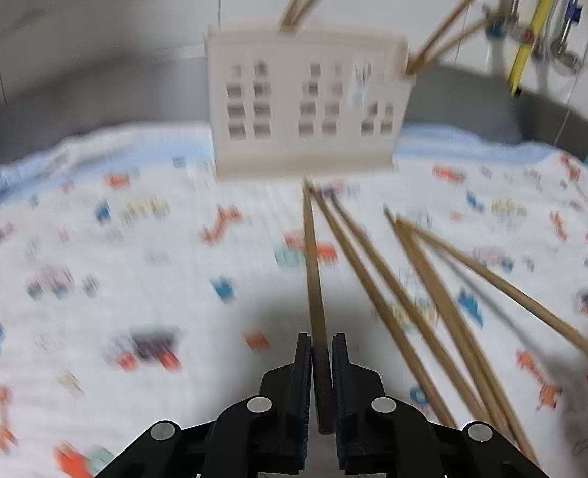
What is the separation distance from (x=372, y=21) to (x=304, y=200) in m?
0.26

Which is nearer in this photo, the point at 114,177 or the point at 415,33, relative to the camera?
the point at 114,177

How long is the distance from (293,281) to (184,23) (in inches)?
12.64

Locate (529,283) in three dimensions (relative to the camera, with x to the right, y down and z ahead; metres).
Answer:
(0.205, 0.036, 0.215)

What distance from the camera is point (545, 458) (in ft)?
0.36

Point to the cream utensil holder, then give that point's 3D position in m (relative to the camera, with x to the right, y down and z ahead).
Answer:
(306, 102), at (0.009, -0.117, 0.251)

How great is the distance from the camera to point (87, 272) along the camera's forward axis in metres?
0.21

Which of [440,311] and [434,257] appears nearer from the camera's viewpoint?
[440,311]

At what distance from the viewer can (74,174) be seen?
0.31 meters

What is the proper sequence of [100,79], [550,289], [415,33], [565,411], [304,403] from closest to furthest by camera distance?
[304,403]
[565,411]
[550,289]
[100,79]
[415,33]

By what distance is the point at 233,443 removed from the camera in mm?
61

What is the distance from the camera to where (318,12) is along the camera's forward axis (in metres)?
0.31

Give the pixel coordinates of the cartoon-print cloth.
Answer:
(79, 250)

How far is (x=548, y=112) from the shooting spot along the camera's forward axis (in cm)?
40.7

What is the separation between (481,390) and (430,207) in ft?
0.59

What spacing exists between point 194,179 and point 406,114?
0.30 m

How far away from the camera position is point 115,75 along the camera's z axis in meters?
0.29

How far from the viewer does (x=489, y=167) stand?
0.36 metres

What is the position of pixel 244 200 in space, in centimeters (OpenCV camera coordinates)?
(-4.4, -3.4, 27.4)
